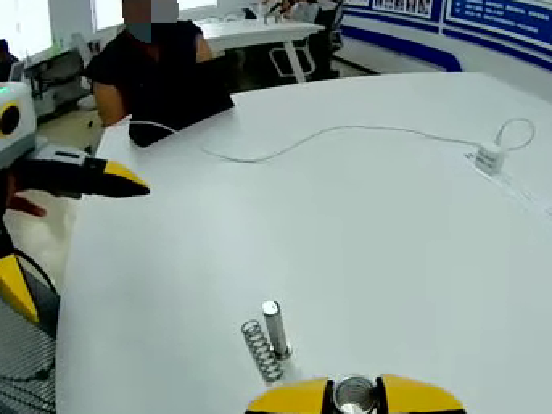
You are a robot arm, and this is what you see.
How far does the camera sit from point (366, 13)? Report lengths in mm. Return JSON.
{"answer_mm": 3331}
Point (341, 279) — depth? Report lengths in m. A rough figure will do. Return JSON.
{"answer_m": 0.30}
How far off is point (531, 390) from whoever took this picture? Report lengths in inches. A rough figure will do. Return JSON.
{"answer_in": 7}
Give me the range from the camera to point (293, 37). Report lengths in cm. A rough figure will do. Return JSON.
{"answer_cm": 200}
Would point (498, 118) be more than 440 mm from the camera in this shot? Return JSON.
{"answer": true}
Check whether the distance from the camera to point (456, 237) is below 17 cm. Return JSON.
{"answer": false}
